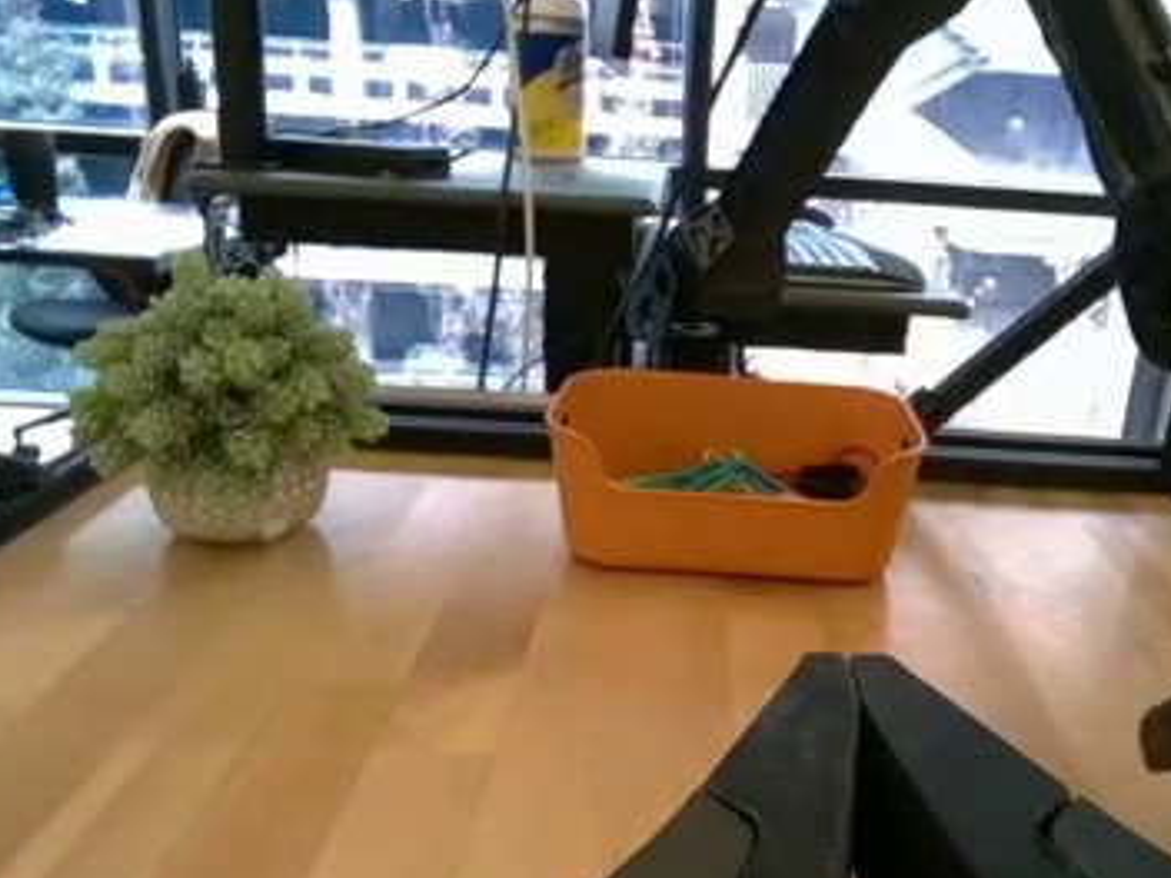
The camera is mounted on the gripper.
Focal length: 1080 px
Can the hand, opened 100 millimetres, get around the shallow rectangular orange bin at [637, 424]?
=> No
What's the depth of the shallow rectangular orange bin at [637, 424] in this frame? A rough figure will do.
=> Somewhere near 68 centimetres.
